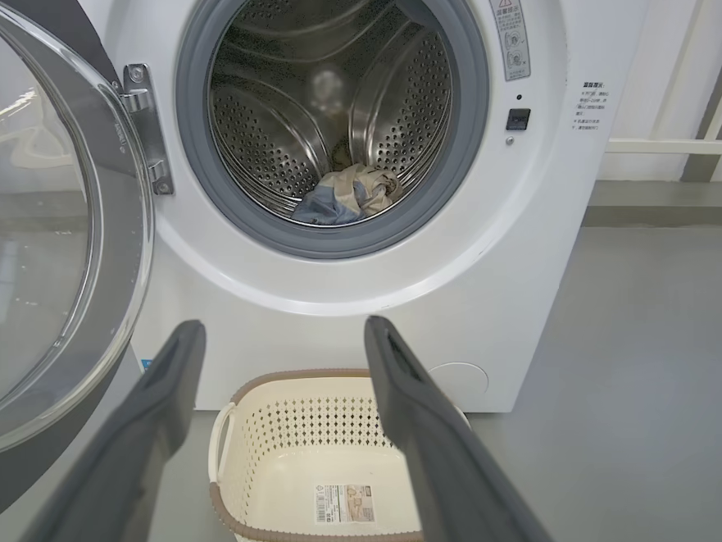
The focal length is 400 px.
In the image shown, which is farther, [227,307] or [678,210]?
[678,210]

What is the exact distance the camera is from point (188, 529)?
0.47 m

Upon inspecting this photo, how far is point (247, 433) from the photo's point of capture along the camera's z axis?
1.662 ft

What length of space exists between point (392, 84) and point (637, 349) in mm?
649

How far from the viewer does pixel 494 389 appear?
2.000 feet

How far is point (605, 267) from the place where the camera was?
1062 millimetres

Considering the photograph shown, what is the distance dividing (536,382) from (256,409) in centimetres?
46.8

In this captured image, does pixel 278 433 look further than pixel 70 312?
Yes

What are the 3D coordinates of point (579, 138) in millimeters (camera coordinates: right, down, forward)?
(212, -130, 421)

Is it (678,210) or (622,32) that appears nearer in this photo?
(622,32)

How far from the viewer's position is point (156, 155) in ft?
1.28

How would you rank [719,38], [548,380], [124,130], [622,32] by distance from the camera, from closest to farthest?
[124,130]
[622,32]
[548,380]
[719,38]

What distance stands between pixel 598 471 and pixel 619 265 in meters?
0.64

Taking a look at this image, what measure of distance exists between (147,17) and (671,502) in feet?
2.66

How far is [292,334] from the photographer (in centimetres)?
52.5

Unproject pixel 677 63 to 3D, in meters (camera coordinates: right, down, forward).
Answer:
(0.868, -0.573, 1.186)

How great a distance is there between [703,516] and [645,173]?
48.12 inches

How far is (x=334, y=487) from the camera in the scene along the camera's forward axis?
531mm

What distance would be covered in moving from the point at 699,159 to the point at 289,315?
1.59 metres

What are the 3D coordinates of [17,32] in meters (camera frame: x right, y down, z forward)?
(-0.191, -0.135, 0.186)

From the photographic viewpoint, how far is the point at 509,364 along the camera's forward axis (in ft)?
1.92

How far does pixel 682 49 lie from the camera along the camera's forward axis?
1169 millimetres

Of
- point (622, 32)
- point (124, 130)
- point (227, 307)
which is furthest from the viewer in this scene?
point (227, 307)
